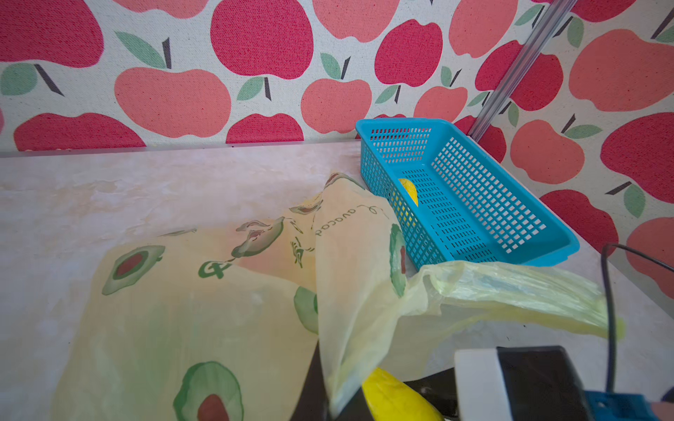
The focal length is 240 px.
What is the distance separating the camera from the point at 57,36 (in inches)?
13.37

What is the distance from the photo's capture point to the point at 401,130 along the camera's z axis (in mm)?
518

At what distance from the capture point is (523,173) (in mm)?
708

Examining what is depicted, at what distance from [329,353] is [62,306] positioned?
1.204 feet

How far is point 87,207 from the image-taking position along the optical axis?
0.352 meters

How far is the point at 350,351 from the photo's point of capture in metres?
0.079

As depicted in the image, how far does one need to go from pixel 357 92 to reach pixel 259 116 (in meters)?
0.240

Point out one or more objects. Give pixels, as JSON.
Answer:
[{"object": "teal mesh basket", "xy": [400, 122]}]

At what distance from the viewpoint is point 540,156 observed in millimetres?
663

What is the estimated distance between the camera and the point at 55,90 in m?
0.378

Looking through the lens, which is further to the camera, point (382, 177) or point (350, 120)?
point (350, 120)

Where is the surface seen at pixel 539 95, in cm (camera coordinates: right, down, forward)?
(57.0, -28.6, 64.8)

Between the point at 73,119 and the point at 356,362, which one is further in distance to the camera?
the point at 73,119

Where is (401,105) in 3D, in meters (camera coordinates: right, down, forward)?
(0.191, -0.261, 0.649)

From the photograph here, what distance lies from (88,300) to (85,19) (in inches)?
14.48

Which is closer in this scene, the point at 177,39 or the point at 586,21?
the point at 177,39

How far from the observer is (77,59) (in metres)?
0.363

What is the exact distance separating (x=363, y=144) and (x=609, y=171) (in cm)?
58.3
